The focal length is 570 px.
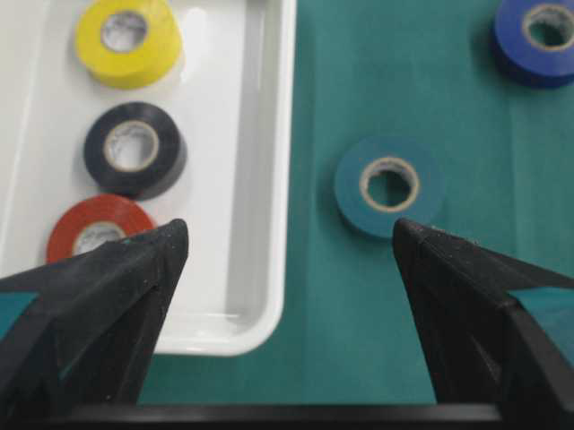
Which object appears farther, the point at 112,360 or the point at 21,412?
the point at 112,360

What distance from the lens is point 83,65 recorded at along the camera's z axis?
1.429ft

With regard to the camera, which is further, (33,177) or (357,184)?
(33,177)

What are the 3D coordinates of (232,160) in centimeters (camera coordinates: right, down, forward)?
(-3.3, -3.5, 40.2)

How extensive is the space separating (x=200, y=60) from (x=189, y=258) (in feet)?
0.500

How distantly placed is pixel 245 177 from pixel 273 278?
0.299ft

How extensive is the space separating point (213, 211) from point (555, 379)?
31.7 centimetres

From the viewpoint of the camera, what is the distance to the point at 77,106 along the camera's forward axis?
0.426 m

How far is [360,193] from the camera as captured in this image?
37.1 cm

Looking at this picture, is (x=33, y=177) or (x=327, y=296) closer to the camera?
(x=327, y=296)

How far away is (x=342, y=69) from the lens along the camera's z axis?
0.417 metres

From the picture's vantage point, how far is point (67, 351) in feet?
0.307

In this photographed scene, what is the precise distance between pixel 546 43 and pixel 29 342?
0.420 meters

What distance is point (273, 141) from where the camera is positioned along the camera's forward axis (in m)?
0.368

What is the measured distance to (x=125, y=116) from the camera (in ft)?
1.301

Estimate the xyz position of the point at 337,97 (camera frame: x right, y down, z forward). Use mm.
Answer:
(42, -81, 411)

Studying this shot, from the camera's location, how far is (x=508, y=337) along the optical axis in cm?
9.5

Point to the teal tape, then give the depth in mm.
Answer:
(390, 185), 387 mm
